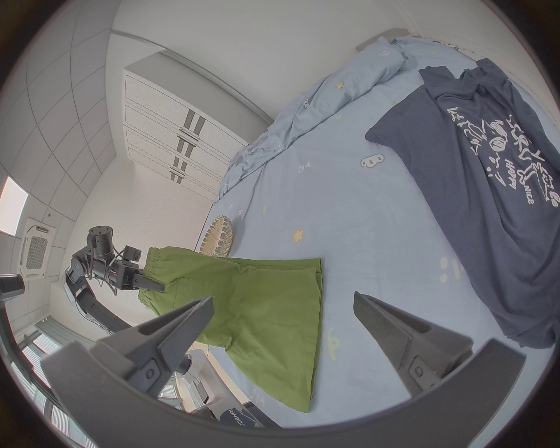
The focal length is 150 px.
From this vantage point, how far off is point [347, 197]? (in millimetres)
Roughly 294 millimetres.
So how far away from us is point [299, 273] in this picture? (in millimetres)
Close to 286 millimetres.
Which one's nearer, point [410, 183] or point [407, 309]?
That's point [407, 309].
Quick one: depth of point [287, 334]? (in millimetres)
Maybe 240 millimetres.
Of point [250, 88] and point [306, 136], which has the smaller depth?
That's point [306, 136].
